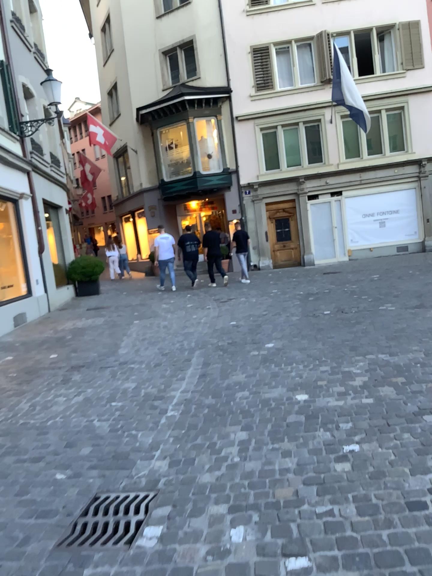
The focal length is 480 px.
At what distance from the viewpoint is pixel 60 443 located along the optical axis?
3.30 m

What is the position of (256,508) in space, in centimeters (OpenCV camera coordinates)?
(19, 105, 223)

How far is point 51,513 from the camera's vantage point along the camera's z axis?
245 cm

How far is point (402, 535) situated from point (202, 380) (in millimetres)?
2637

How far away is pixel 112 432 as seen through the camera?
3.40m

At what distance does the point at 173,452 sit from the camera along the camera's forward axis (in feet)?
9.71

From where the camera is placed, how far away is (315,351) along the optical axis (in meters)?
4.81

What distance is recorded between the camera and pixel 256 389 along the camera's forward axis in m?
3.91

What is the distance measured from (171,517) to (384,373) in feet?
7.34

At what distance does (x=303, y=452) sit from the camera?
2697mm

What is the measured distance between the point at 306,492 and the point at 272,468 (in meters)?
0.31

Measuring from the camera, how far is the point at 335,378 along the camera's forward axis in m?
3.89

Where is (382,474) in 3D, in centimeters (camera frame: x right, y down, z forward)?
(82, 94, 235)

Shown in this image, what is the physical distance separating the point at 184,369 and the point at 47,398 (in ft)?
4.34

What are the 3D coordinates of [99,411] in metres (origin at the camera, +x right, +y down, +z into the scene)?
(-0.92, 1.04, 3.82)

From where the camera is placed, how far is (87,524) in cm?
235
